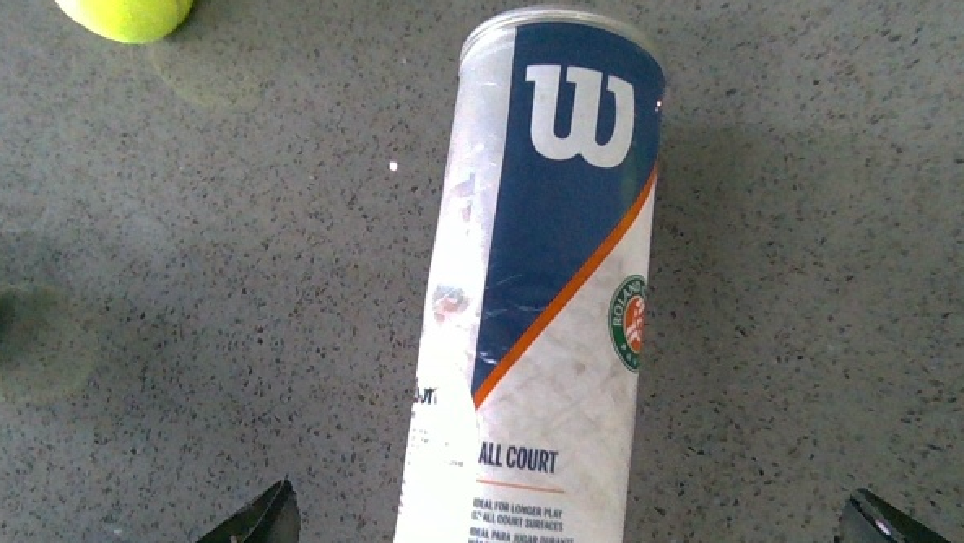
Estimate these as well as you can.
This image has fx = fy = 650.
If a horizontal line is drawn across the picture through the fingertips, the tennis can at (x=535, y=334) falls above it.
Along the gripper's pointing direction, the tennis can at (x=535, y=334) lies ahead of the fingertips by 8.9 centimeters.
